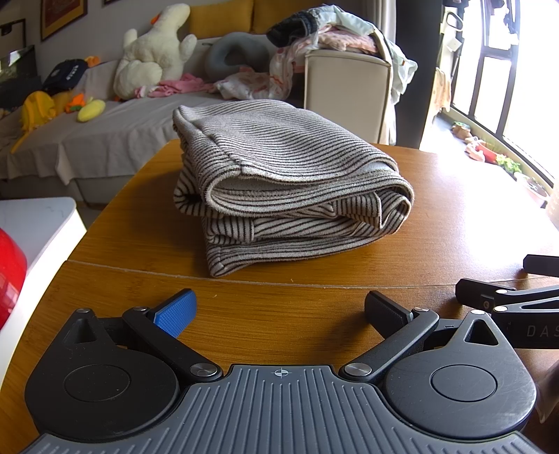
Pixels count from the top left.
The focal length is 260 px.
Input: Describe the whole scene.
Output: A folded piece of striped fabric rests on a wooden table, with the black gripper in front of it. Behind the table is a lived-in room with soft toys on grey-covered furniture and clothes piled over a pale chair back. Bright light comes in through a window or glass door on the right.
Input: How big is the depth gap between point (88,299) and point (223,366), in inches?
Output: 0.9
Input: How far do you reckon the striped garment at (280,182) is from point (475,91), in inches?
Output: 143.0
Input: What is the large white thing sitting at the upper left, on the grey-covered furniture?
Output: It is a white plush toy.
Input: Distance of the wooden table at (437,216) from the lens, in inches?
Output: 8.8
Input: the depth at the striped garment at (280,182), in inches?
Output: 5.7
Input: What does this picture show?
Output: It shows a gripper facing a folded striped cloth item on a wooden table in a cluttered room.
